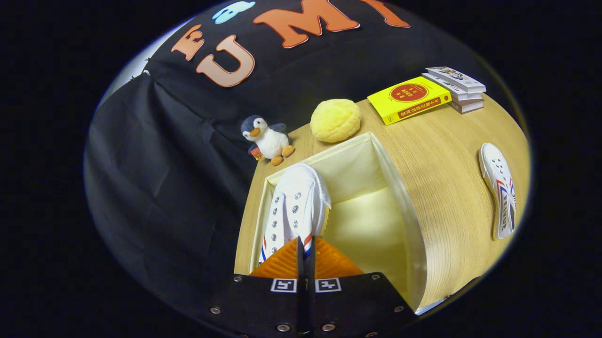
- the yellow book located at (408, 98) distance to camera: 34.2 cm
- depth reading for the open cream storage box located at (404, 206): 12.3 cm
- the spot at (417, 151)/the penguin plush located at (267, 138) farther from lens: the penguin plush located at (267, 138)
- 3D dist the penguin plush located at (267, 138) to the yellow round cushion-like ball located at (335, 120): 25.4 cm
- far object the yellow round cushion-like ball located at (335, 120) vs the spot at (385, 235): the yellow round cushion-like ball located at (335, 120)
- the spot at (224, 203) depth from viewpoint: 82.9 cm
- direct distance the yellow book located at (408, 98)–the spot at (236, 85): 73.2 cm
